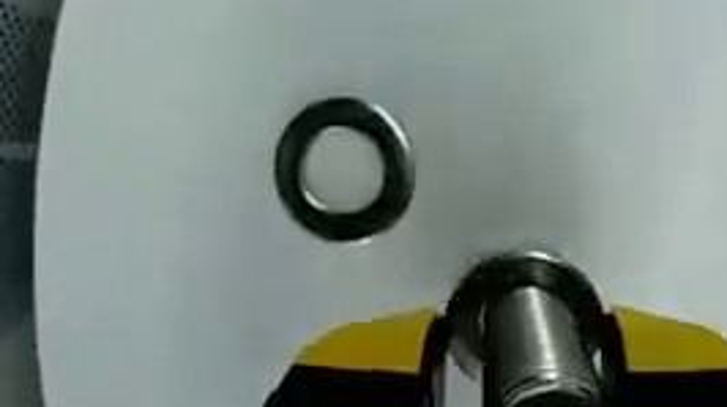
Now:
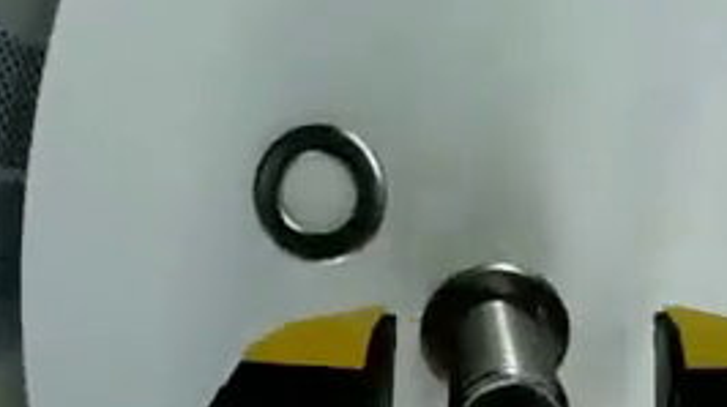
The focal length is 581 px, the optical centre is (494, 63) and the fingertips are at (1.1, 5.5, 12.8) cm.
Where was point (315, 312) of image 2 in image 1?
[372, 313]
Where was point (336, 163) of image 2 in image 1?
[362, 139]
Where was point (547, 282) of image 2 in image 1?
[579, 271]
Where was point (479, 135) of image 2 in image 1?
[502, 111]
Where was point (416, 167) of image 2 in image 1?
[440, 143]
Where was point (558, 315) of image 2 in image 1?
[590, 303]
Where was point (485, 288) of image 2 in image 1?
[518, 274]
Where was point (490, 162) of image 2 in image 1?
[515, 140]
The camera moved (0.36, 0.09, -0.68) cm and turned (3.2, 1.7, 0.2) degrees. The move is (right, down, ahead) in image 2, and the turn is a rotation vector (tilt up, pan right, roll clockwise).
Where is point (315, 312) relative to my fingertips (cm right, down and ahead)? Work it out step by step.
Same point in image 1: (372, 313)
Lens distortion: too large to triangulate
Estimated depth ≈ 14.2 cm
Right of the camera ≈ -4.8 cm
Down from the camera ≈ 6.8 cm
From the fingertips = (right, down, depth) - fingertips = (-4.8, 6.8, 14.2) - (1.1, 5.5, 12.8) = (-5.9, 1.3, 1.4) cm
Between the fingers? no
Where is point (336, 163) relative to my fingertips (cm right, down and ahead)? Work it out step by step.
Same point in image 1: (362, 139)
Lens distortion: too large to triangulate
Estimated depth ≈ 14.9 cm
Right of the camera ≈ -4.2 cm
Down from the camera ≈ 2.7 cm
From the fingertips = (right, down, depth) - fingertips = (-4.2, 2.7, 14.9) - (1.1, 5.5, 12.8) = (-5.3, -2.8, 2.1) cm
Between the fingers? no
